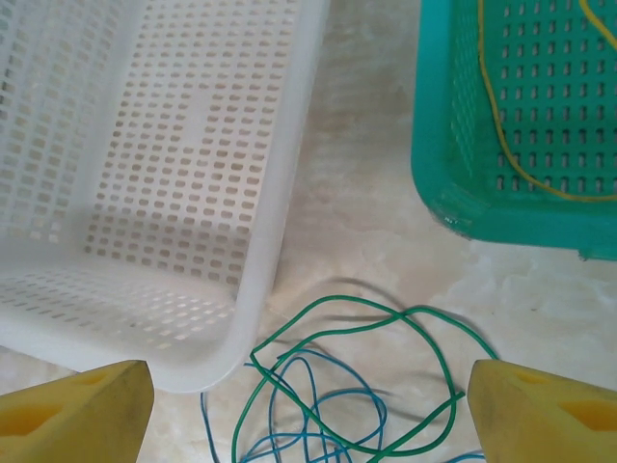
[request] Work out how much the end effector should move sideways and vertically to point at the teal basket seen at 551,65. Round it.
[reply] The in-plane displacement between the gripper axis and the teal basket seen at 551,65 amounts to 0.16 m to the right and 0.07 m up.
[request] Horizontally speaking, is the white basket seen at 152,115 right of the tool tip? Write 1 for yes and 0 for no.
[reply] 0
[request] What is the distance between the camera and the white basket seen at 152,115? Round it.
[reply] The estimated depth of the white basket seen at 152,115 from the camera is 0.33 m.
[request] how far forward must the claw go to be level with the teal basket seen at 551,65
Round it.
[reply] The remaining forward travel before the fingers are even with the teal basket seen at 551,65 is 0.20 m.
